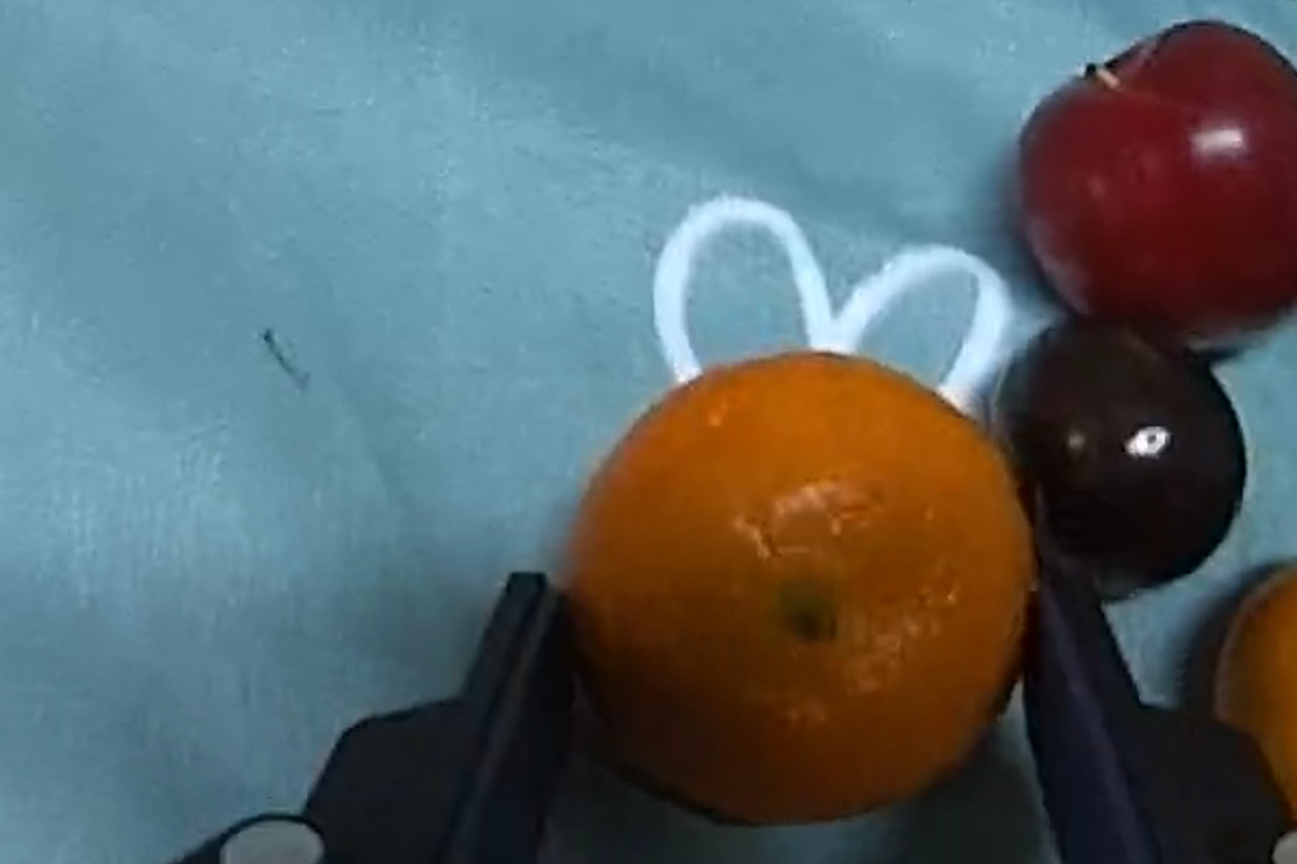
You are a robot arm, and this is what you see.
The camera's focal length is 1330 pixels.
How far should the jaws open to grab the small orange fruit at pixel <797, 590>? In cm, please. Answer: Maybe 4.1 cm.
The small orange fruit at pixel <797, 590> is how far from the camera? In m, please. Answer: 0.108 m, roughly.
